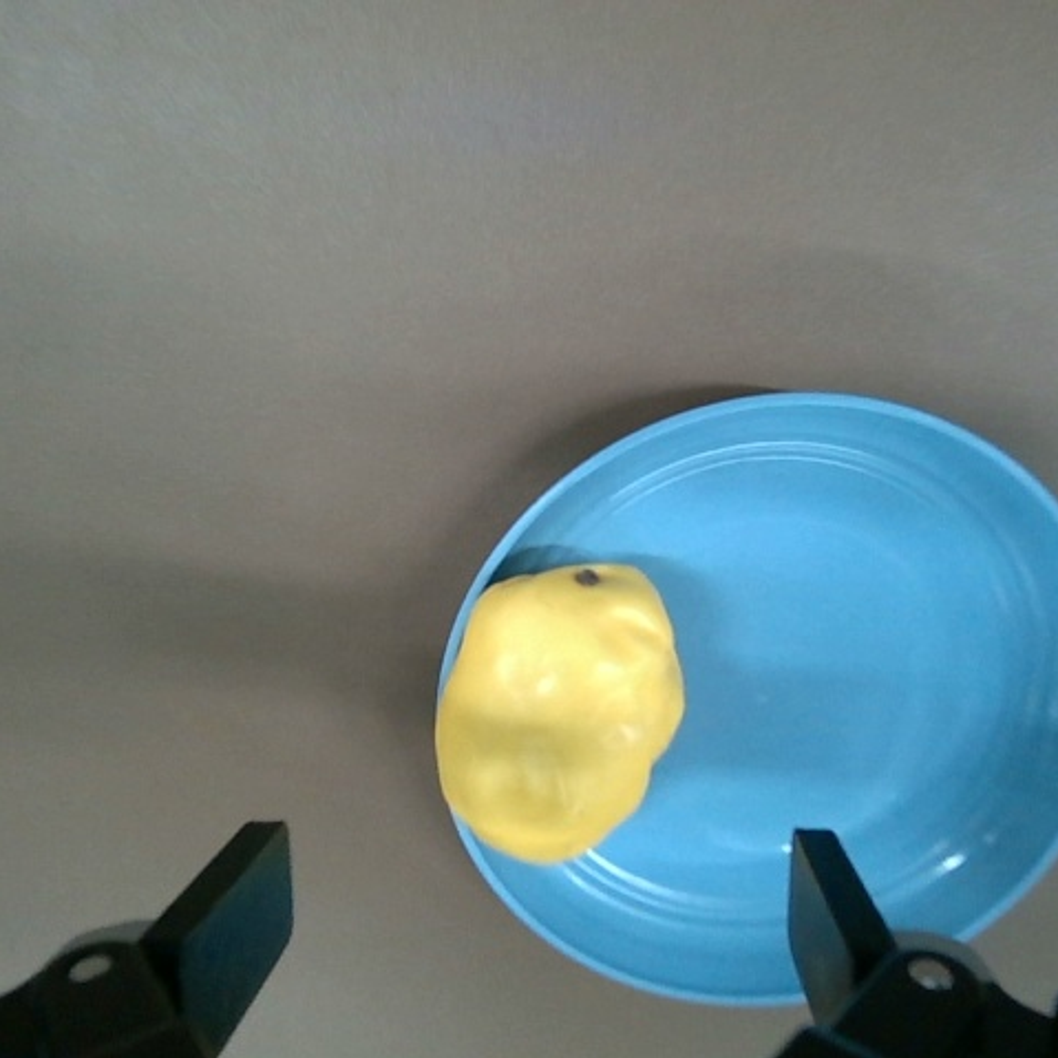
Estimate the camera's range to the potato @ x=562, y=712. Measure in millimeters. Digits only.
200
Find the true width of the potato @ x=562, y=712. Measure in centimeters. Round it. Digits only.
6
